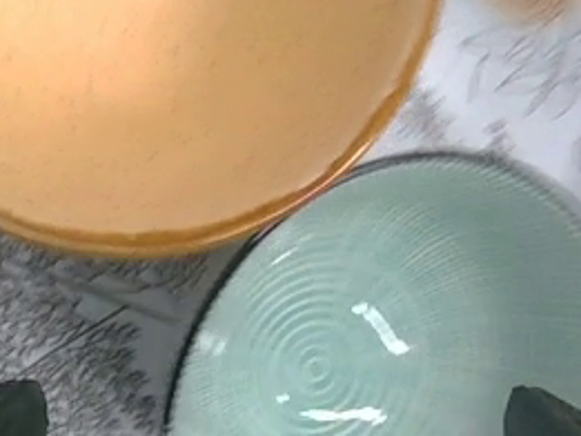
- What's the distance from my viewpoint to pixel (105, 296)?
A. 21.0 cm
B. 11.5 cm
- A. 21.0 cm
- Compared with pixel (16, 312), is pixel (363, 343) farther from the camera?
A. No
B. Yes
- B. Yes
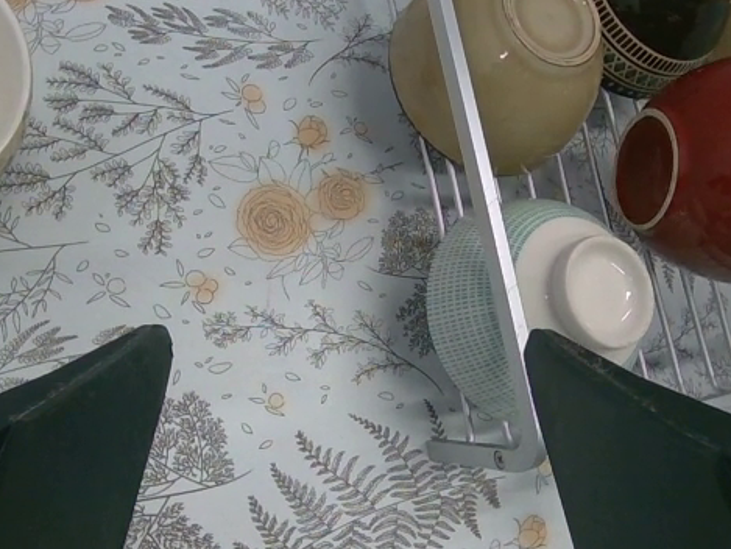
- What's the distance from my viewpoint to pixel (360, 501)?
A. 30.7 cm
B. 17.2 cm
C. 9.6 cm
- A. 30.7 cm
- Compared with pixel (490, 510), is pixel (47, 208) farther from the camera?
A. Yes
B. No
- B. No
